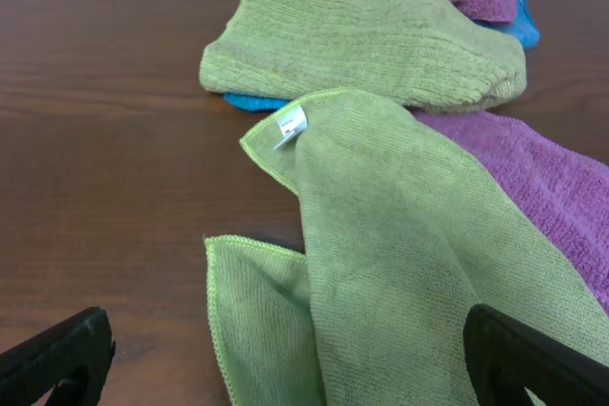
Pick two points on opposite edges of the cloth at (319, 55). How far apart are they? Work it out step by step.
Real size: about 25.0 cm
Edges: (203, 55), (523, 55)
Size in pixels = 523 - 203 = 320 px
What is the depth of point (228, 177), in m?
0.259
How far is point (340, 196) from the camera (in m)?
0.217
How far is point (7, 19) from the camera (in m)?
0.371
